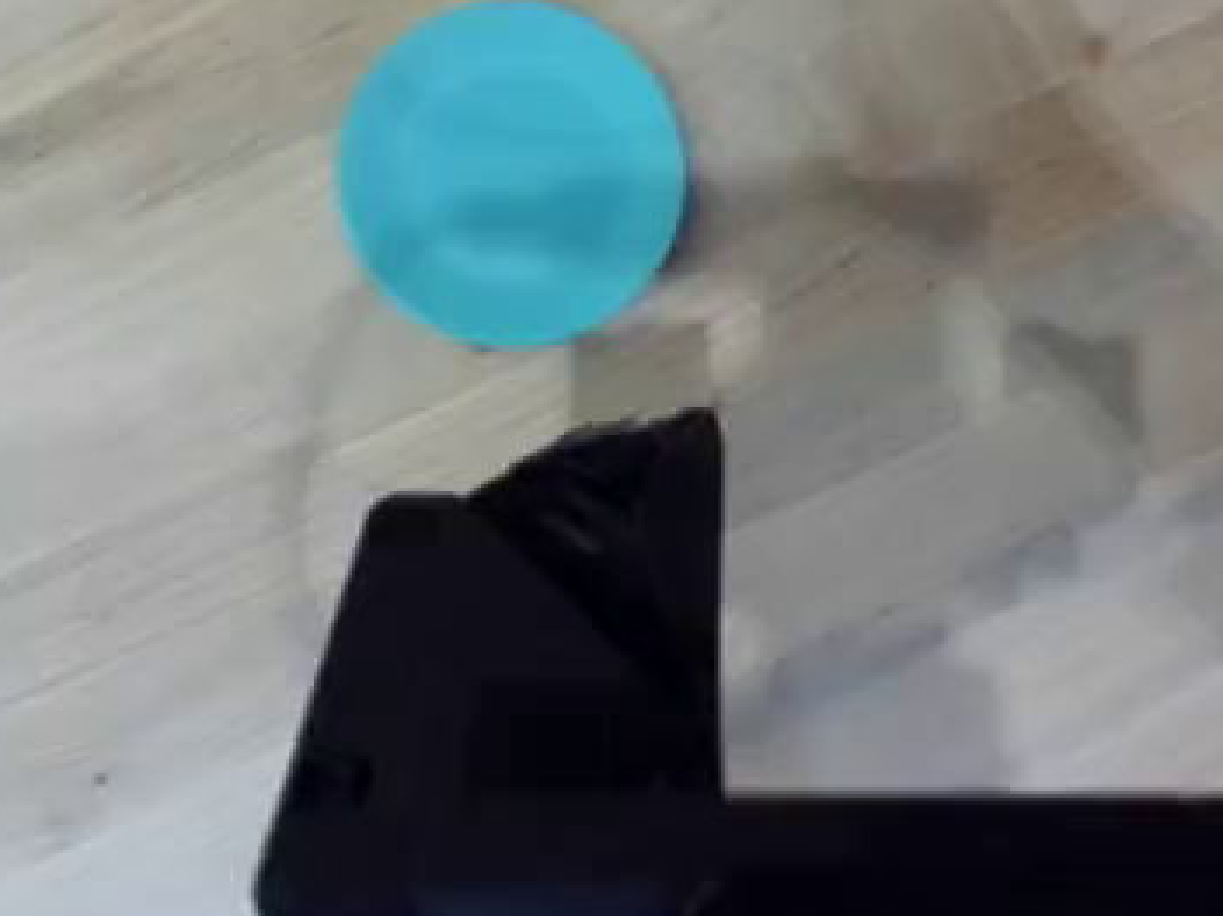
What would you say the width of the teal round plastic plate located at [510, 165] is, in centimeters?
I'd say 11.6 centimeters.
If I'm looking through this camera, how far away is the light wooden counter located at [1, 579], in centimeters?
I'd estimate 42.4 centimeters.
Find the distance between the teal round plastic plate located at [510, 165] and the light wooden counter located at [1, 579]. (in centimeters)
That's roughly 21.9 centimeters.
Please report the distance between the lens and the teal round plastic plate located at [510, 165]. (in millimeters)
423 millimeters or so.
